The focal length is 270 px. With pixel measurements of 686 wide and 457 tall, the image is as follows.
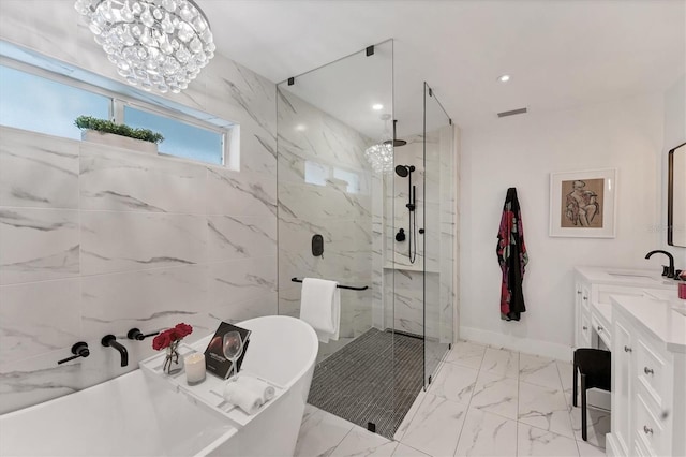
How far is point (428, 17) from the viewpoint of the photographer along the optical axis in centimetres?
160

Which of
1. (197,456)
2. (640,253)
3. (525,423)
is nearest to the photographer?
(197,456)

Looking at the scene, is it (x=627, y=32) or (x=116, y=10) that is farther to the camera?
(x=627, y=32)

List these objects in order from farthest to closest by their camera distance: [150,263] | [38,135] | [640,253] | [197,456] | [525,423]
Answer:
1. [640,253]
2. [525,423]
3. [150,263]
4. [38,135]
5. [197,456]

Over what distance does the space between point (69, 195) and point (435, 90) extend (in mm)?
2713

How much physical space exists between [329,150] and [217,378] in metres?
1.82

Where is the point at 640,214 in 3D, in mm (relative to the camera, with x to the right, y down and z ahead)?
(2777, -135, 2533)

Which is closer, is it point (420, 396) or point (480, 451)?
point (480, 451)

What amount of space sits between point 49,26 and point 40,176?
0.72 metres

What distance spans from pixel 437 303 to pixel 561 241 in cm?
145

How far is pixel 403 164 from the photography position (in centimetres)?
244

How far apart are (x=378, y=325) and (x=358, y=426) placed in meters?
0.72

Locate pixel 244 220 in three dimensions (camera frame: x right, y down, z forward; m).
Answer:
(-0.79, -0.06, 2.19)

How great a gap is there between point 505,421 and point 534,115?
296 cm

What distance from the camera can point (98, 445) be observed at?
1343mm

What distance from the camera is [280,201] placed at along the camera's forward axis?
244 centimetres

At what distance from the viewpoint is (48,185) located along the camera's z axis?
4.25 feet

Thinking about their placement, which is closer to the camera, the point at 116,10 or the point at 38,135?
the point at 116,10

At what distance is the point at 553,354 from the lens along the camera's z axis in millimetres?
2934

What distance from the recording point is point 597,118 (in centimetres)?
269

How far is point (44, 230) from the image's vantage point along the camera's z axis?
1.29 meters

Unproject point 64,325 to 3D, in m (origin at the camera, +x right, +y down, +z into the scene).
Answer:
(-1.38, 0.48, 1.34)

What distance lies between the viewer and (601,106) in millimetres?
2668
